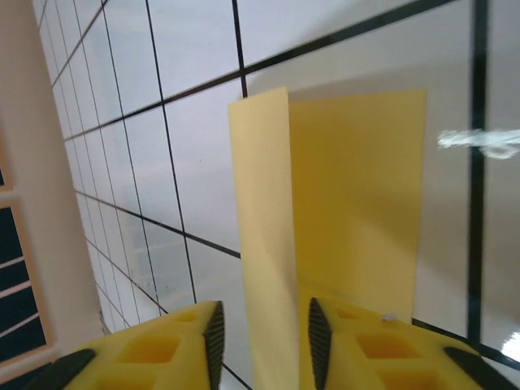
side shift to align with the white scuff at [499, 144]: 5.9 cm right
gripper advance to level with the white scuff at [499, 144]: 1.1 cm
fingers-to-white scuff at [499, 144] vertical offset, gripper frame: 4.9 cm up
